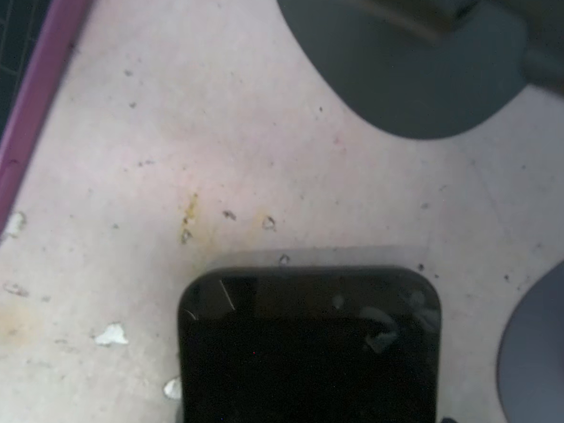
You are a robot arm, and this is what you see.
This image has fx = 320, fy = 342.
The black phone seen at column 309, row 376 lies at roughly 8.4 cm from the camera.
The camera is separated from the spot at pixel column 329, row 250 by 9.2 cm.
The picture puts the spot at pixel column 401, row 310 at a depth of 8.4 cm.
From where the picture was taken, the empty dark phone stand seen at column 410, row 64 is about 9.1 cm away.
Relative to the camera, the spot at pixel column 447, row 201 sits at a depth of 9.2 cm.
